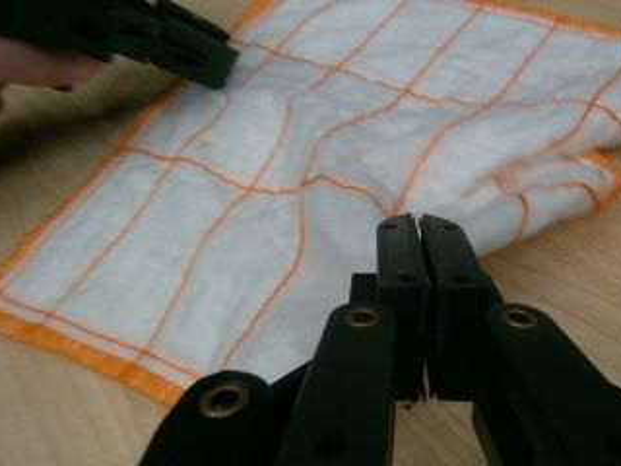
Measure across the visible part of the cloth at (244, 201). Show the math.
True size ≈ 30.8 cm
Opposite edges: (1, 330), (583, 23)
Size in pixels = √((583 - 1)² + (330 - 23)²) = 658 px
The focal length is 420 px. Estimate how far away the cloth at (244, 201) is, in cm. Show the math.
Distance = focal length × true size / size in pixels = 420 × 30.8 / 658 = 19.7 cm
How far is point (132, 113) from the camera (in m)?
0.228
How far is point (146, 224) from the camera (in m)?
0.181
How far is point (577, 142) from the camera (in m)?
0.178
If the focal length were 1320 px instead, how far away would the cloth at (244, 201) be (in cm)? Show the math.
Distance = focal length × true size / size in pixels = 1320 × 30.8 / 658 = 61.8 cm
